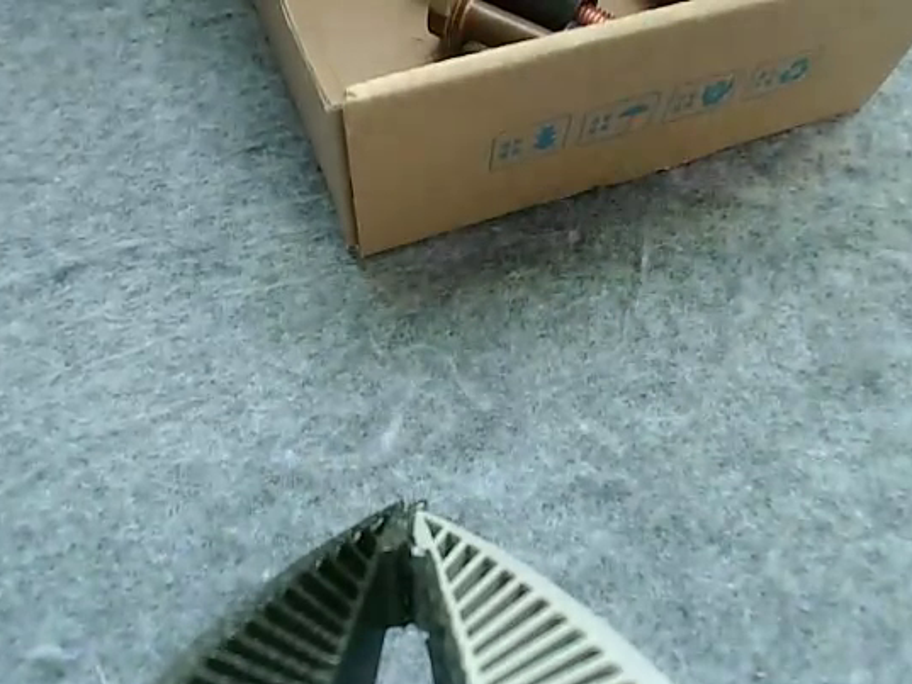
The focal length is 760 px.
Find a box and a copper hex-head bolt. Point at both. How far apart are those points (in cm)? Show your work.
Box: pixel (430, 145), depth ~ 15.8 cm
Copper hex-head bolt: pixel (495, 29), depth ~ 20.6 cm
Gap in the image plane ~ 5.0 cm
Depth gap = 20.6 - 15.8 = 4.8 cm
Total distance = sqrt(gap in the image plane**2 + depth gap**2) = sqrt(5.0**2 + 4.8**2) = 6.9 cm
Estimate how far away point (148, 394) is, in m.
0.177
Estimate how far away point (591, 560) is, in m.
0.164
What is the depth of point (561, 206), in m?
0.199
